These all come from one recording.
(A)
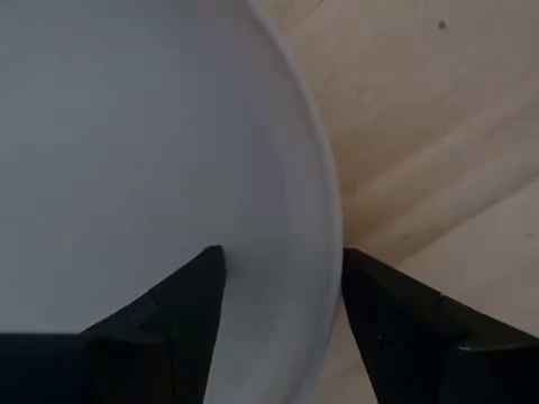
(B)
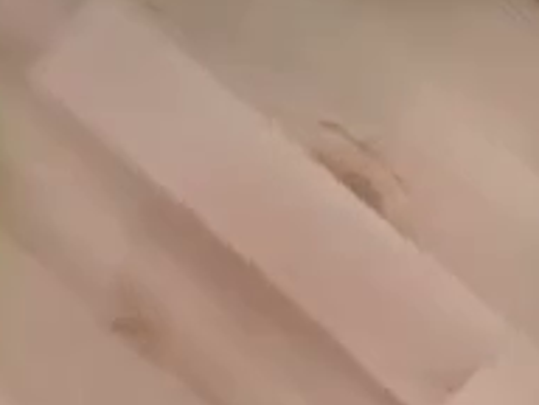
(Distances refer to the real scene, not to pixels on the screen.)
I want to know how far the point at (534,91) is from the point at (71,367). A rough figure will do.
8 inches.
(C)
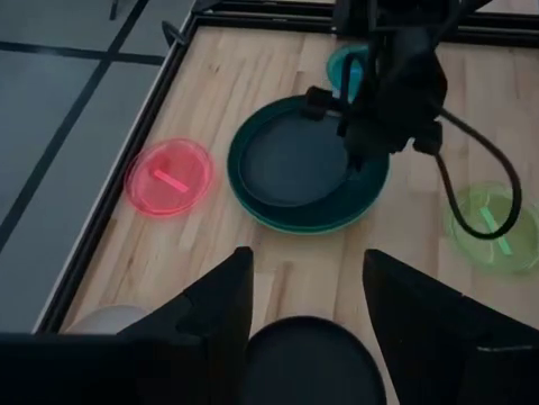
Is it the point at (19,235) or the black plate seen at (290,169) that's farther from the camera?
The point at (19,235).
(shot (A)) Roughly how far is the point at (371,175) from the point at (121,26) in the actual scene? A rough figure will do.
3 inches.
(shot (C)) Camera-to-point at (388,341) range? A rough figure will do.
3 inches.
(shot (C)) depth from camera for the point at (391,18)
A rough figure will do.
13 inches.
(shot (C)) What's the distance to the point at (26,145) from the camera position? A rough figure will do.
74 inches.
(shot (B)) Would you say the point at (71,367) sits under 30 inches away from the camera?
Yep.
